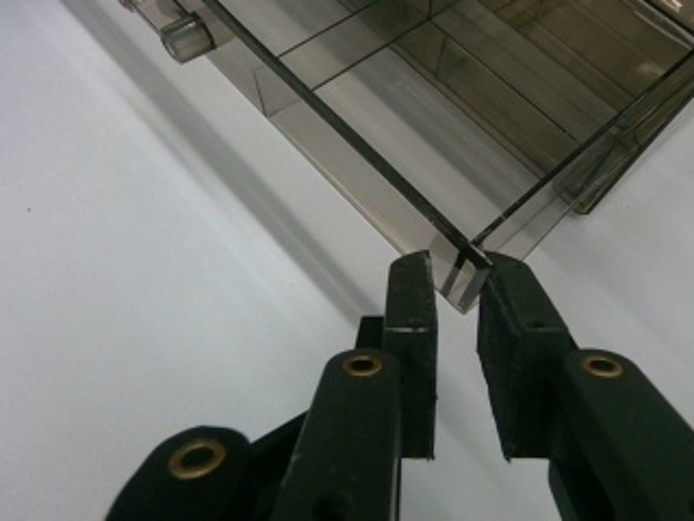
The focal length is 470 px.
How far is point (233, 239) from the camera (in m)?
0.149
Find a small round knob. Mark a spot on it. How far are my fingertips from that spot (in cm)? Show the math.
Where the fingertips would meet: at (452, 287), depth ≈ 11.2 cm
Small round knob: at (183, 37), depth ≈ 10.7 cm
Ahead = object depth - fingertip depth = 10.7 - 11.2 = -0.5 cm
Right of the fingertips ≈ -6.2 cm
Down from the fingertips ≈ -5.7 cm
Straight-line distance = sqrt(ahead^2 + right^2 + down^2) = sqrt((-0.5)^2 + (-6.2)^2 + (-5.7)^2) = 8.4 cm
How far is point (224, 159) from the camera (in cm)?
16.1
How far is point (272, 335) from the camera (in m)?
0.138
